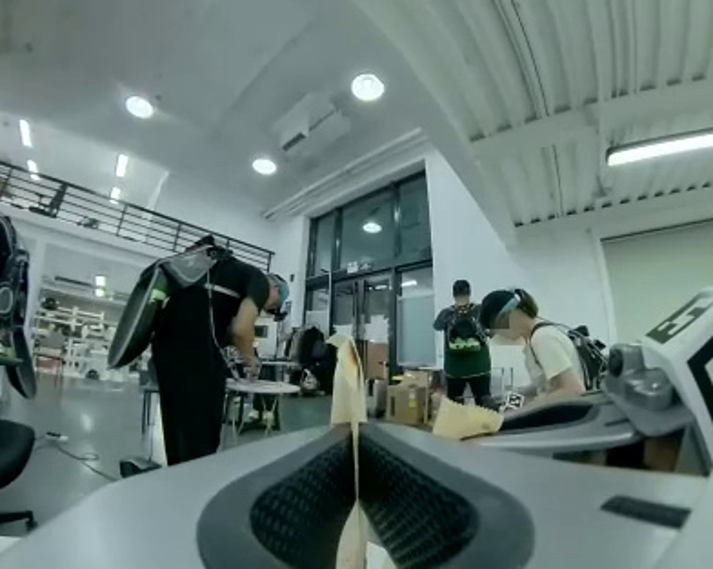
Measured from the camera, pixel (515, 175) is 2.46 m away.
Comparing pixel (486, 133) and pixel (384, 69), the smaller distance from the camera belongs to pixel (384, 69).
Relative to the camera, pixel (315, 115) sits at a depth of 4.57 m.
